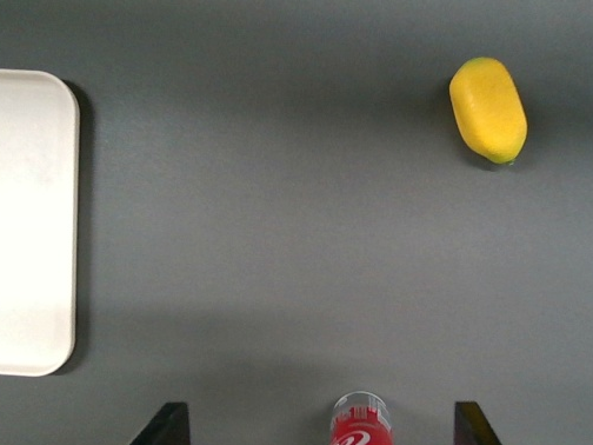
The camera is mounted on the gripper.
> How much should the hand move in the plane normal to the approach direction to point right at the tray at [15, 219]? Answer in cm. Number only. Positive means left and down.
28.7, -5.3
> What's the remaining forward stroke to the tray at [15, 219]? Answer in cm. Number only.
25.4
